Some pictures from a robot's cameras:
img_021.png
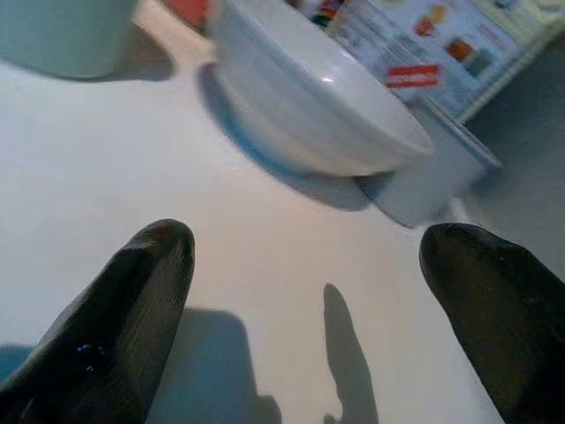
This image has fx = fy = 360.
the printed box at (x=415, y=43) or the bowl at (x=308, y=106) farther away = The printed box
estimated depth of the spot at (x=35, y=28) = 13 cm
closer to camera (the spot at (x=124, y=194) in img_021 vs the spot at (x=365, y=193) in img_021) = The spot at (x=124, y=194) in img_021
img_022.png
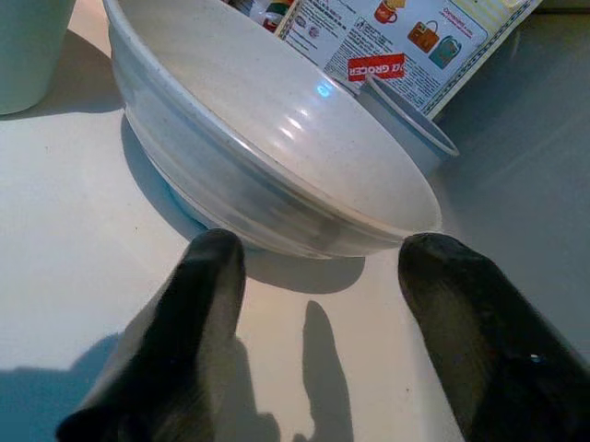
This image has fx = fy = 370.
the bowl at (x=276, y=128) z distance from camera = 23 cm
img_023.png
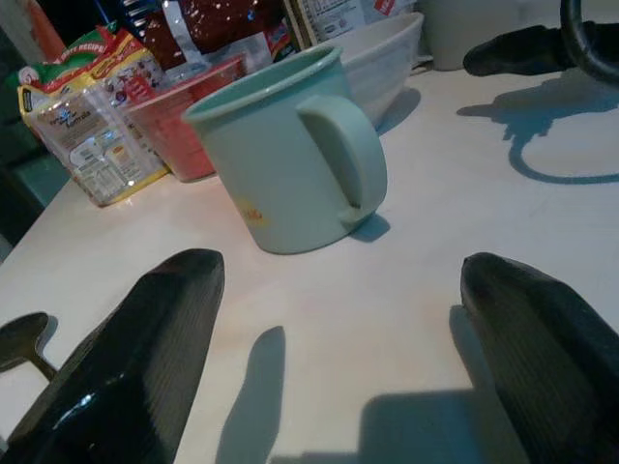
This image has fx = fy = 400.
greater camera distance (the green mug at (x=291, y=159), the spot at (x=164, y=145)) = The spot at (x=164, y=145)
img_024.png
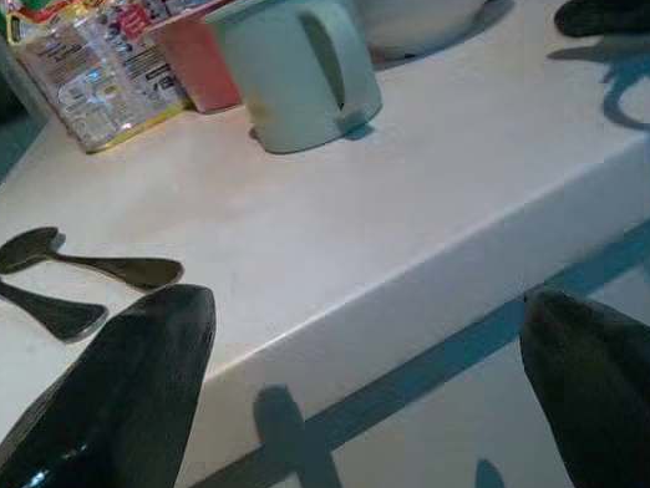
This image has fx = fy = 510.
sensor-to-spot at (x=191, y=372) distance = 9 cm
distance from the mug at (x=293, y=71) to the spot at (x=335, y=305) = 15 cm
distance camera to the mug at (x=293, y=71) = 26 cm
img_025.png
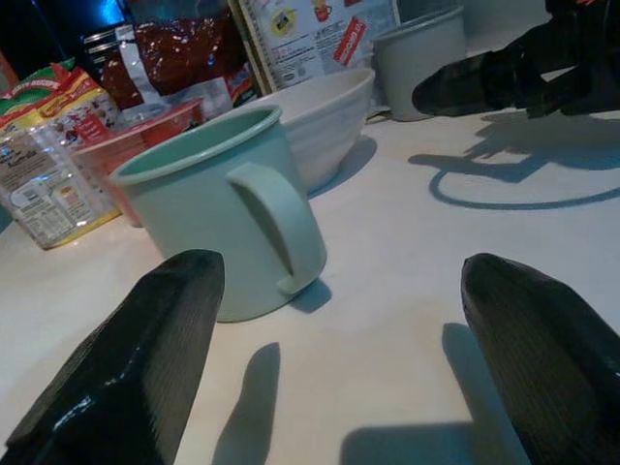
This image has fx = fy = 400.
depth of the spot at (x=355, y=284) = 18 cm
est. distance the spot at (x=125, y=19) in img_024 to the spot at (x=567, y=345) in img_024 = 52 cm
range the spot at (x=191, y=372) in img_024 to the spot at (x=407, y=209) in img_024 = 12 cm
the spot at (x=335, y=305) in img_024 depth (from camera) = 16 cm
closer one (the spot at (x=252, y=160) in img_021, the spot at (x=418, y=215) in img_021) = The spot at (x=252, y=160) in img_021
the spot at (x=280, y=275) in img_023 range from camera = 19 cm
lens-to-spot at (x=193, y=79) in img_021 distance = 24 cm
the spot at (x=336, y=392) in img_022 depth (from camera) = 14 cm
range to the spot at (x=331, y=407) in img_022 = 14 cm
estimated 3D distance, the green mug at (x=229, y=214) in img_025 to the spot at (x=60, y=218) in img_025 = 33 cm
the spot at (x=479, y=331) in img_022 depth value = 7 cm
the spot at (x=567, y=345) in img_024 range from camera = 8 cm
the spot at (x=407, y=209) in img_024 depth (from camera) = 19 cm
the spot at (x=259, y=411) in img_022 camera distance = 12 cm
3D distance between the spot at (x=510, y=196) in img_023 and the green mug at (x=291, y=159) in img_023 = 10 cm
